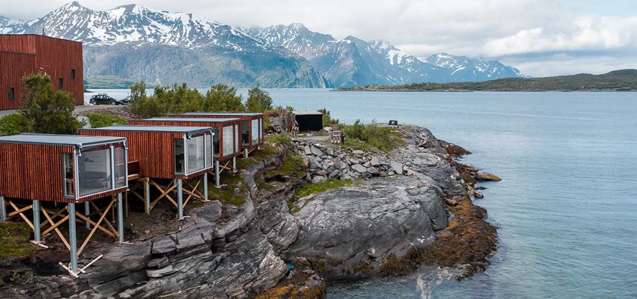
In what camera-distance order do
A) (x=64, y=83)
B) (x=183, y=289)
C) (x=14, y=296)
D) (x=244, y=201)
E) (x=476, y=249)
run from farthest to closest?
(x=64, y=83), (x=476, y=249), (x=244, y=201), (x=183, y=289), (x=14, y=296)

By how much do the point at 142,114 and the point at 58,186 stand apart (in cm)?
2688

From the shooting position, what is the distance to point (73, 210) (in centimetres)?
2136

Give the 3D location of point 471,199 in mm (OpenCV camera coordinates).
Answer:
(15724, 5086, 53429)

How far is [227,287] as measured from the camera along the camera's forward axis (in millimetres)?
25924

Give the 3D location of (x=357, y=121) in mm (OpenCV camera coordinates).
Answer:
(4564, -3230, 60776)

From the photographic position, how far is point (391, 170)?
48.0 metres

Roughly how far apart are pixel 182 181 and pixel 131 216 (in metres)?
3.56

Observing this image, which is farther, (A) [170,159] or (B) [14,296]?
(A) [170,159]

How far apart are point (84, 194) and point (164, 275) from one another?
504 cm

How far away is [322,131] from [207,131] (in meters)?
31.9

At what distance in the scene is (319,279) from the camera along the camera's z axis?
2949 cm

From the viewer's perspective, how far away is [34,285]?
19977 mm

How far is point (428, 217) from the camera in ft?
129

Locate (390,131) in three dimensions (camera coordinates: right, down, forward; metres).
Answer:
(10.40, -2.68, 75.35)

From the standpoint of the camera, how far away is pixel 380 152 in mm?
55526

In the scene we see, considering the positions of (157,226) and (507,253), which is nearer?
(157,226)

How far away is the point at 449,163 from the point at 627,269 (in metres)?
28.5

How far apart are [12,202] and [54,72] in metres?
33.1

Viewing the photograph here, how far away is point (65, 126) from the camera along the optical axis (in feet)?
112

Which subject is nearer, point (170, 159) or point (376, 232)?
point (170, 159)

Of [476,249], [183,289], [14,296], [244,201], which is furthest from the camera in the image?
[476,249]

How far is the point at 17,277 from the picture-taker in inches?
781
